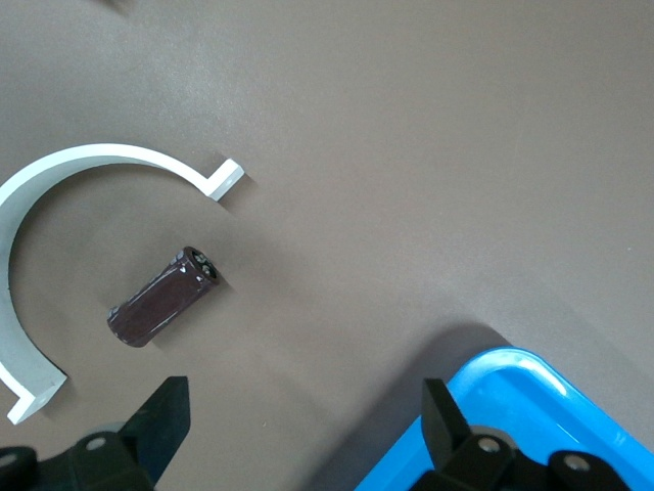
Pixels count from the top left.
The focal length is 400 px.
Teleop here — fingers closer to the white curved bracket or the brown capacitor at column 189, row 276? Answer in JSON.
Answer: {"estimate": "brown capacitor"}
